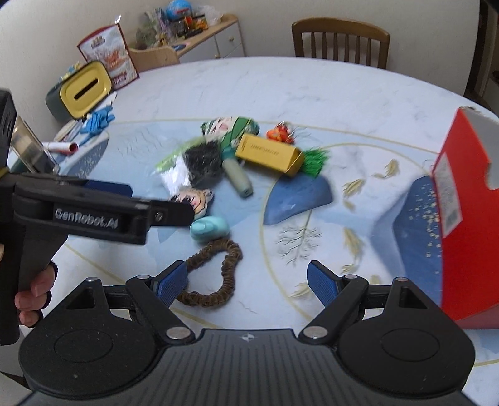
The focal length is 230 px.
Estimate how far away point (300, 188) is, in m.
0.27
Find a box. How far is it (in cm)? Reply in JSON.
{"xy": [281, 157], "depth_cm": 25.5}
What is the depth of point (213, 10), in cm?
83.3
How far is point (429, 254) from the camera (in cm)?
18.9
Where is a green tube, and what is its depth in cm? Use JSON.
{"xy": [233, 169], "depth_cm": 26.8}
